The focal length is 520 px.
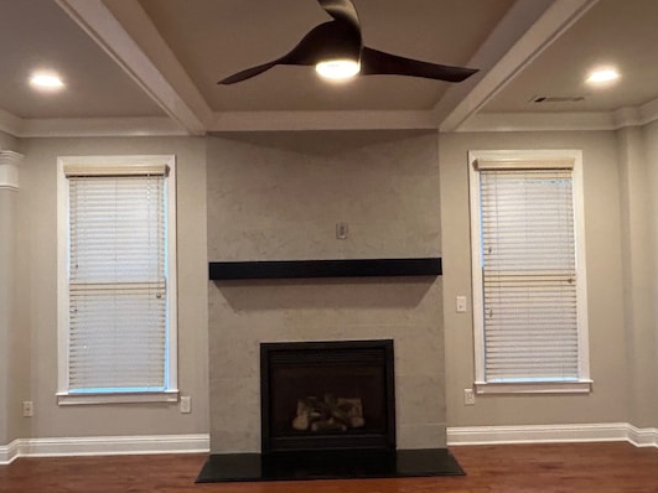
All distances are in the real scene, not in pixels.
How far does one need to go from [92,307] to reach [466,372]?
2963mm

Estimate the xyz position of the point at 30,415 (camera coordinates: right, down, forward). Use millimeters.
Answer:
(-2287, 1295, 4065)

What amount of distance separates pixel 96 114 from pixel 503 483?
152 inches

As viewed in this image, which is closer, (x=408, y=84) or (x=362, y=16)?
(x=362, y=16)

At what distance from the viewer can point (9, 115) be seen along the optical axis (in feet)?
12.6

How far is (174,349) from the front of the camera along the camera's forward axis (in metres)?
4.08

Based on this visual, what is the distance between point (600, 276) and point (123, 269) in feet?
12.3

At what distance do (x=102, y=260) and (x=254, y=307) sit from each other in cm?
125

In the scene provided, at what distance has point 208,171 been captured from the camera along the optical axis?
4059 mm

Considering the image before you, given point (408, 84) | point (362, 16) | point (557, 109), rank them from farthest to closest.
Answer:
point (557, 109) > point (408, 84) > point (362, 16)

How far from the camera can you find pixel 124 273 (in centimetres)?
410

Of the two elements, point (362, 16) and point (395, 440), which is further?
point (395, 440)

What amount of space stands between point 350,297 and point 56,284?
2.28 meters

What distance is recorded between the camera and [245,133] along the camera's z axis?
13.2 ft

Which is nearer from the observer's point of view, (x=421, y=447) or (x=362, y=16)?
(x=362, y=16)

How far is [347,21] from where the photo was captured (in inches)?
70.6

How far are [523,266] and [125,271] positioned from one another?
312 centimetres

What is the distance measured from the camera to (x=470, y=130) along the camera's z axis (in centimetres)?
413

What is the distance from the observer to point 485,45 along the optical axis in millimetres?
2750

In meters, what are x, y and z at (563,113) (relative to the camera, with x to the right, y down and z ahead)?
(1.83, -1.04, 4.05)

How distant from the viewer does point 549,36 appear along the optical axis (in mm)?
2370

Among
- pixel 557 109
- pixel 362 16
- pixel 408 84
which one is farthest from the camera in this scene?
pixel 557 109

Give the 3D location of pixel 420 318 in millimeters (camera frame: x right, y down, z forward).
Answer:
(712, 562, 4066)
